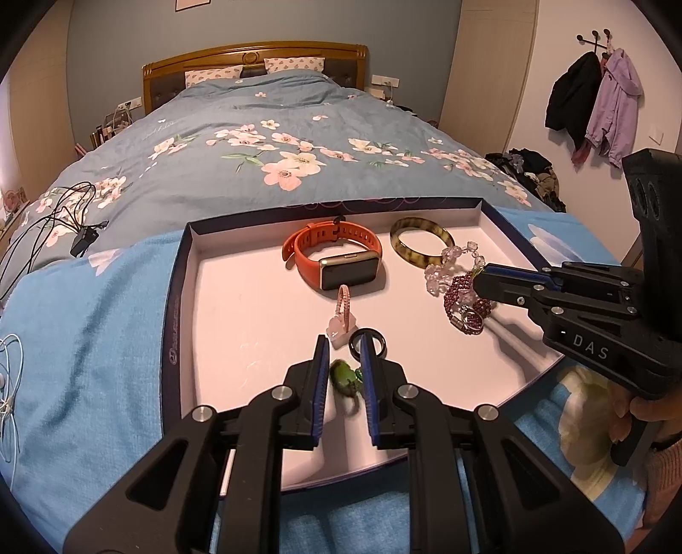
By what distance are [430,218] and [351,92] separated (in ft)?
5.51

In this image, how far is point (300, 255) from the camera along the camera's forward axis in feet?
0.58

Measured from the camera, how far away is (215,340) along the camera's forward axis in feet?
0.48

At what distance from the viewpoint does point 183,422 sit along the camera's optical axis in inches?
2.31

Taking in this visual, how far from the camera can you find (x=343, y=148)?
68.1cm

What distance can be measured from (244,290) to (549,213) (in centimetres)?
48.6

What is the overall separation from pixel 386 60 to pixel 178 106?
5.525 feet

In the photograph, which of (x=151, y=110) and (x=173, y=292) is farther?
(x=151, y=110)

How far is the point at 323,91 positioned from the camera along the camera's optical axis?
4.381 ft

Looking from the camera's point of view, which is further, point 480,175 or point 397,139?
point 397,139

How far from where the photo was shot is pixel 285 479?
96mm

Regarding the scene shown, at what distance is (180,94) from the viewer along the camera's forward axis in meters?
1.19

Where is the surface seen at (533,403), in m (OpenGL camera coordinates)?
(0.130, -0.088, -0.129)

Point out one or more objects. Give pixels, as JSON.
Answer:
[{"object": "green ring", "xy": [346, 378]}]

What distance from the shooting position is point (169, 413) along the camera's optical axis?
3.42 inches

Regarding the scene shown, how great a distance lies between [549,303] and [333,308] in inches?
5.26

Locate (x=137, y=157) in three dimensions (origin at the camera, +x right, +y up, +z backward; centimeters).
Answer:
(-63.6, 36.2, -55.8)

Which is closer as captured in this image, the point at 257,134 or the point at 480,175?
the point at 257,134
